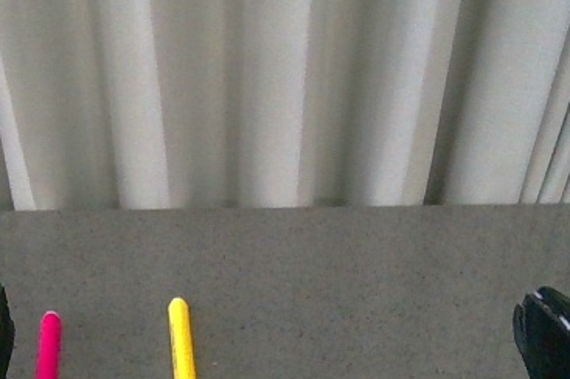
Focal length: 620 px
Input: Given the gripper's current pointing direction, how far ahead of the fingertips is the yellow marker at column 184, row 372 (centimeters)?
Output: Close to 23.8 centimeters.
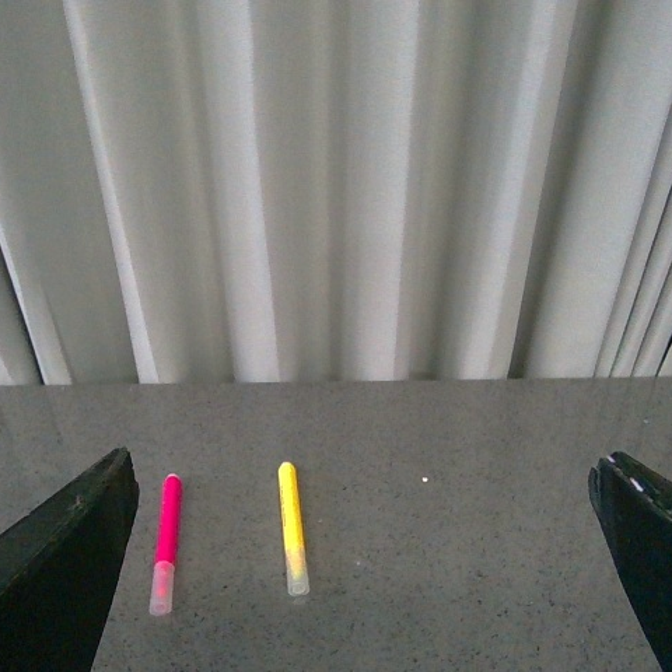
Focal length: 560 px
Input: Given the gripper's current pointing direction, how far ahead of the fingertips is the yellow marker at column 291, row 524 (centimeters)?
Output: Close to 24.3 centimeters.
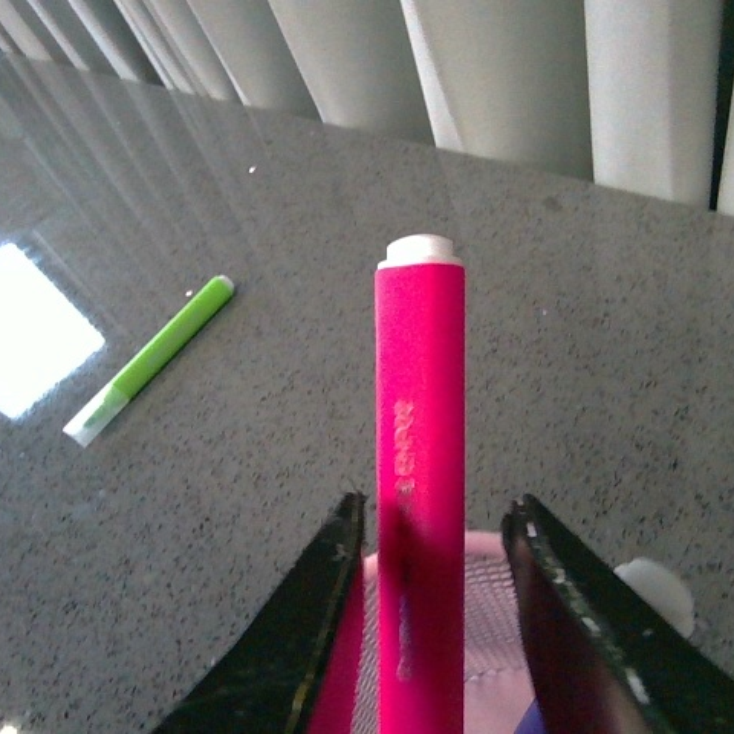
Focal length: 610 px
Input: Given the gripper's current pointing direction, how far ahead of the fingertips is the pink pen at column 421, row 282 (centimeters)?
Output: Close to 1.5 centimeters.
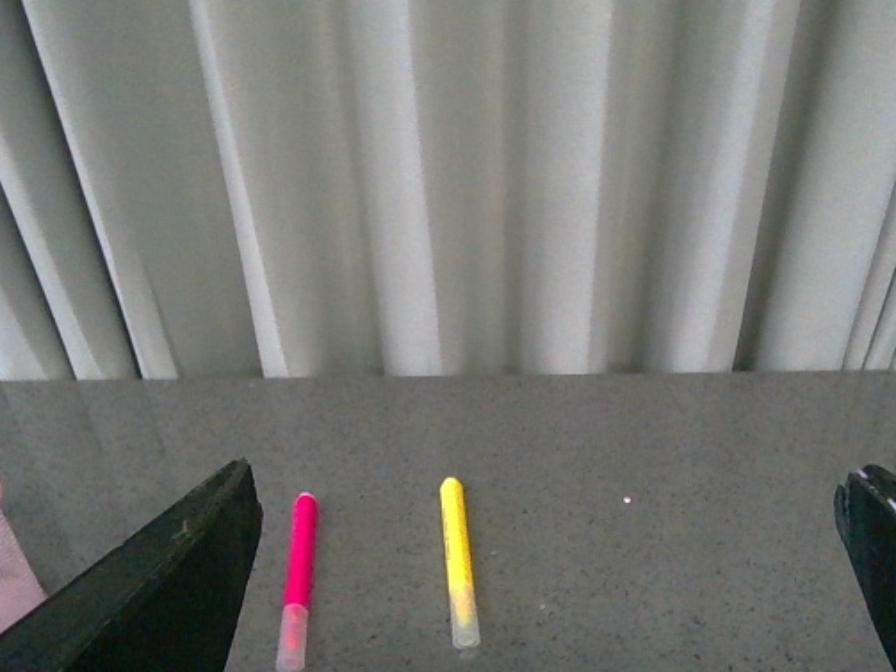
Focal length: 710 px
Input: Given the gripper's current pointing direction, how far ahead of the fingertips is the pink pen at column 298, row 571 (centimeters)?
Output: Close to 23.0 centimeters.
